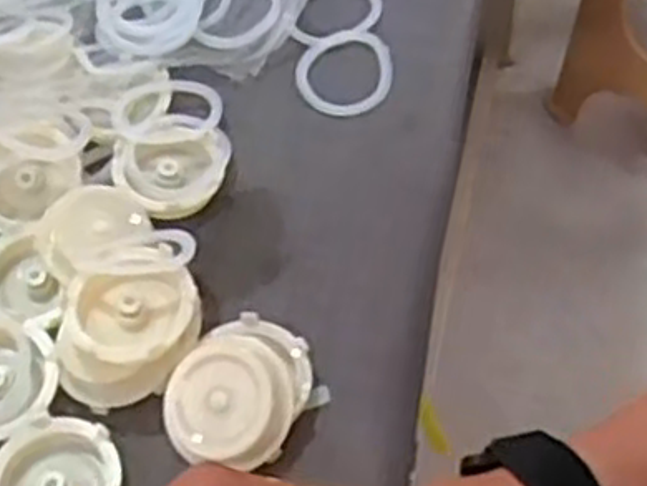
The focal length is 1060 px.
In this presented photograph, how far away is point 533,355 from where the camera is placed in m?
1.28

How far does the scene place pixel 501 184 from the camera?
139.6cm

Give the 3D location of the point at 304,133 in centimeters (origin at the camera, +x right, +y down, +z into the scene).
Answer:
(-1.1, -6.2, 59.0)

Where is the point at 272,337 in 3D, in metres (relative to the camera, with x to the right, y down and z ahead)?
(-0.024, 0.043, 0.498)

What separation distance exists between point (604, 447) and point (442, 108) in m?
0.26

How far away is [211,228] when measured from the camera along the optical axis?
55.0 cm

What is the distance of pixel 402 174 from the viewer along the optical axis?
569mm

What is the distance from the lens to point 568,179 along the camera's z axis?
142.6 centimetres

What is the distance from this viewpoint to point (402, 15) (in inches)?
25.37

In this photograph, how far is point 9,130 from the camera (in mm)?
544

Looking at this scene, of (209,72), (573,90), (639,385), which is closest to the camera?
(209,72)

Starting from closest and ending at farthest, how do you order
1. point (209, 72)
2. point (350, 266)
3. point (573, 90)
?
point (350, 266) → point (209, 72) → point (573, 90)

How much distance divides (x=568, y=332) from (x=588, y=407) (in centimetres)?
9.8

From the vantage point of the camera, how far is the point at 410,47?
0.62 meters

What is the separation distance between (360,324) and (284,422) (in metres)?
0.07

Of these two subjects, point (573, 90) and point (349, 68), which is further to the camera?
point (573, 90)

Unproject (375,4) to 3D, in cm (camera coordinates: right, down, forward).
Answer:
(3.3, -14.8, 64.8)

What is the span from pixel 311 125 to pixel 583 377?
773 mm

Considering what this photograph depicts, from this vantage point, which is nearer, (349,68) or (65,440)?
(65,440)

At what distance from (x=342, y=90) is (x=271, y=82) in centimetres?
4.2

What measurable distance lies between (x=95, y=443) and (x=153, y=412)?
0.03m

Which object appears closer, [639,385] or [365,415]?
[365,415]

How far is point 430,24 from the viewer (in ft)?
2.08
